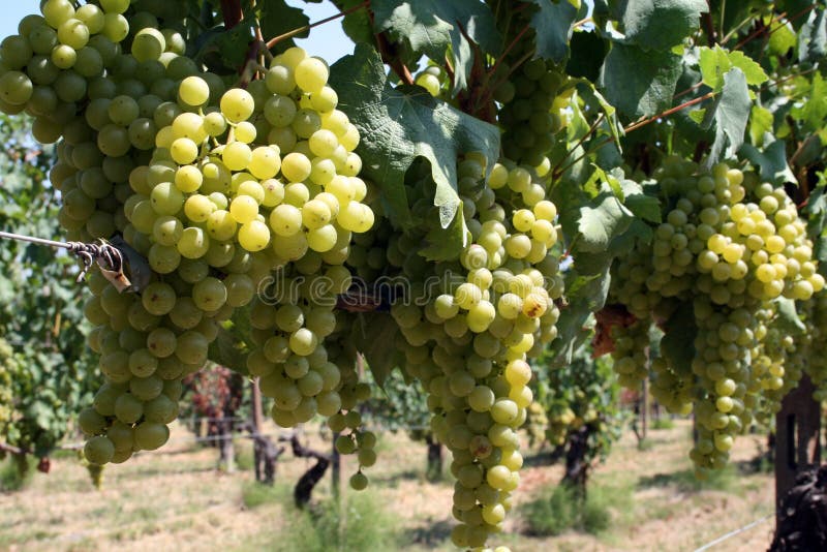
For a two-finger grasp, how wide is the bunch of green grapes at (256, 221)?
11.6 centimetres
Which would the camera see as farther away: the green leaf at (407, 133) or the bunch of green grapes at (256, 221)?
The green leaf
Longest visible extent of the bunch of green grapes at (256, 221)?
16.5 centimetres
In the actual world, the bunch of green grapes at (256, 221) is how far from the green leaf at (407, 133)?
13.1 centimetres
